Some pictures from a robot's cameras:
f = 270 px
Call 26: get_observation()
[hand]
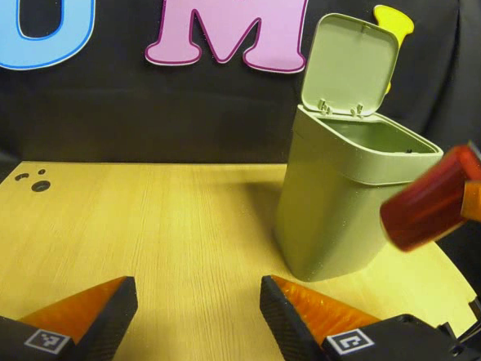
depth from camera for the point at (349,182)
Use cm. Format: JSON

{"value_cm": 28.9}

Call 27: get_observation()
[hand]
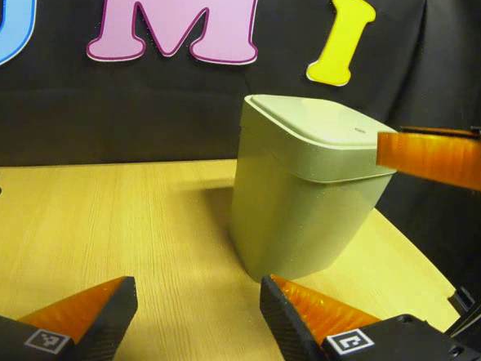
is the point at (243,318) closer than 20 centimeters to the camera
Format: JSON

{"value": false}

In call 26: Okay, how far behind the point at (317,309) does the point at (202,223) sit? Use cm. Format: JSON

{"value_cm": 38.5}

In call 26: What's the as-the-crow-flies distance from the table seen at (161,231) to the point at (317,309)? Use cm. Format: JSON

{"value_cm": 39.3}

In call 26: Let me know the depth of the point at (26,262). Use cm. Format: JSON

{"value_cm": 31.3}

